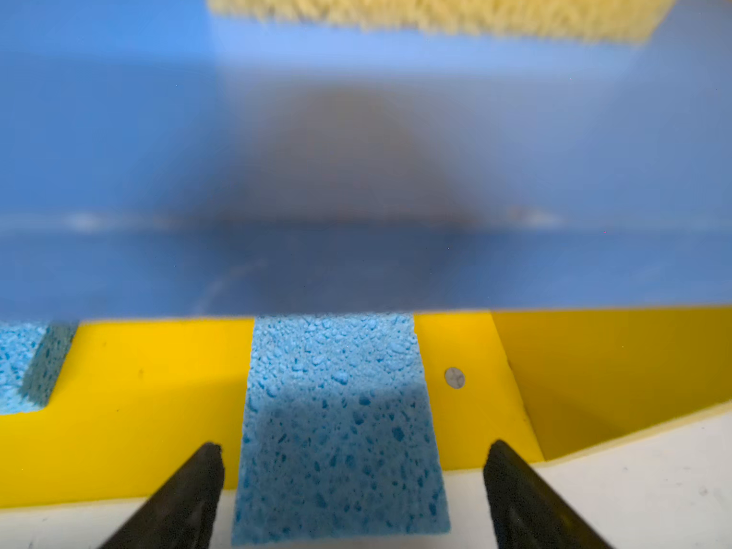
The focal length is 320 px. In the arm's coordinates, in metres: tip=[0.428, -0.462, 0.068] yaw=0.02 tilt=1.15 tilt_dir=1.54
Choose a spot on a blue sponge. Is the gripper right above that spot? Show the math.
Blue sponge: pixel (338, 472)
Going straight down, the gripper lands at: (338, 476)
Gap right in the image ≈ 0.000 m
Gap up in the image ≈ 0.001 m
Image right, in the arm's axes = (cos(yaw), sin(yaw)) = (cos(0.02), sin(0.02)) = (1.000, 0.020)
Image up, in the arm's axes = (-sin(yaw), cos(yaw)) = (-0.020, 1.000)
Move = gap right × image right + gap up × image up = 0.000 × (1.000, 0.020) + 0.001 × (-0.020, 1.000) = (0.000, 0.001) m
New position = tip + move = (0.428, -0.462) + (0.000, 0.001) = (0.428, -0.461) m
Distance to move = √(0.000² + 0.001²) = 0.001 m
Lined up (within 0.02 m)? 0.001 < 0.02, so yes
